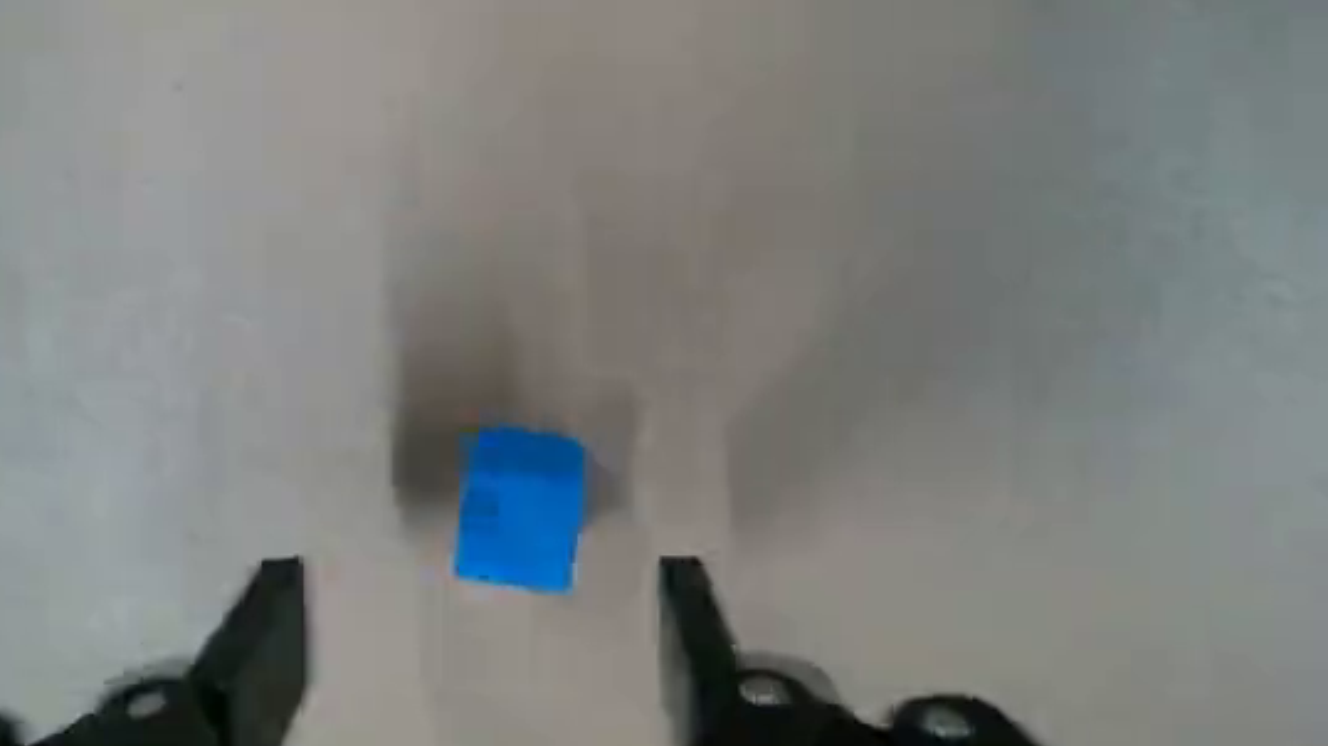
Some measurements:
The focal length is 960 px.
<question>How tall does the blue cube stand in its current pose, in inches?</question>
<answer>approximately 1.0 inches</answer>
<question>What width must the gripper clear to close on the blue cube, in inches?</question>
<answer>approximately 0.8 inches</answer>
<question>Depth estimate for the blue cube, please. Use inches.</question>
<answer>approximately 6.0 inches</answer>
